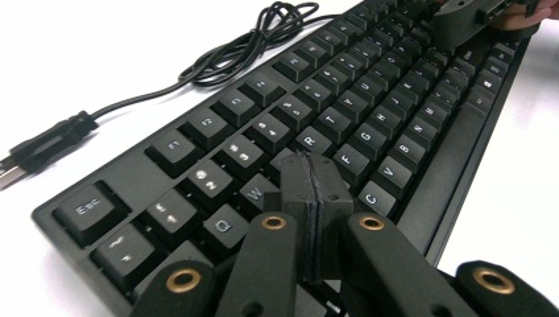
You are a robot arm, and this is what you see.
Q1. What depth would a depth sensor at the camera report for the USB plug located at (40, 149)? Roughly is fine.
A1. 0.12 m

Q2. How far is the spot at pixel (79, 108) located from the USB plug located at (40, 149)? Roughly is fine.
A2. 0.03 m

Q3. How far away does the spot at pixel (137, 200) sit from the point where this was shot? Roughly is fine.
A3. 0.11 m

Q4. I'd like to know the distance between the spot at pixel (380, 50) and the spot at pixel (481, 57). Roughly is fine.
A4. 0.09 m

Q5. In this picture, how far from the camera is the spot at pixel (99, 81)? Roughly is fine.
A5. 0.16 m

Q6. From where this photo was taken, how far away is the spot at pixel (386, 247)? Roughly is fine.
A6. 0.06 m

